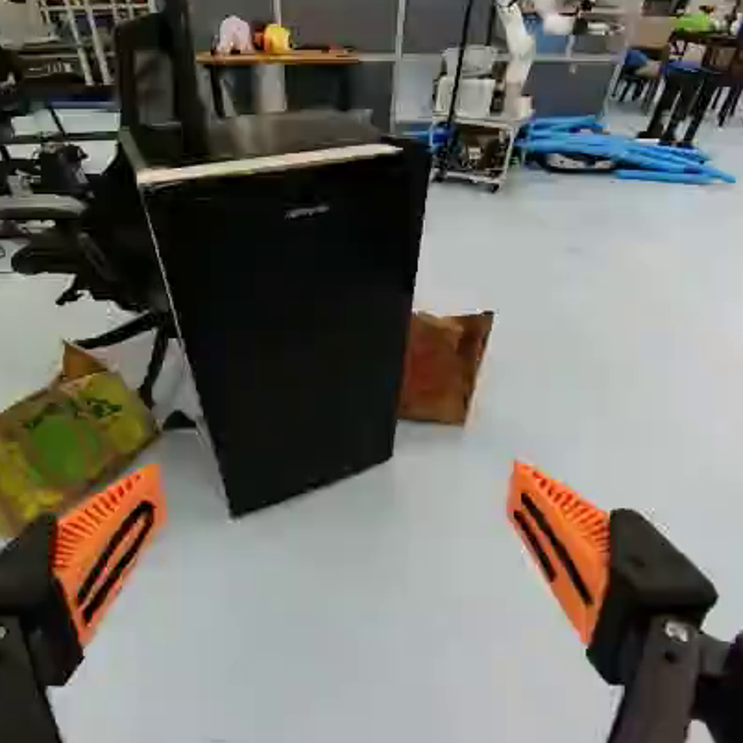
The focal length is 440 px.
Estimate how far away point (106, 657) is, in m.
0.874
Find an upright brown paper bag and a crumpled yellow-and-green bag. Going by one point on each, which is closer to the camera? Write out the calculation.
Upright brown paper bag: at (442, 368), depth ≈ 126.7 cm
Crumpled yellow-and-green bag: at (58, 442), depth ≈ 108.7 cm
Comparison: 108.7 < 126.7
Answer: crumpled yellow-and-green bag
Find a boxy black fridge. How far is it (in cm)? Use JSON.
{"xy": [285, 315], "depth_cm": 78.6}
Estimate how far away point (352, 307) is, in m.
0.842
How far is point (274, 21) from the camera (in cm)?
267.5
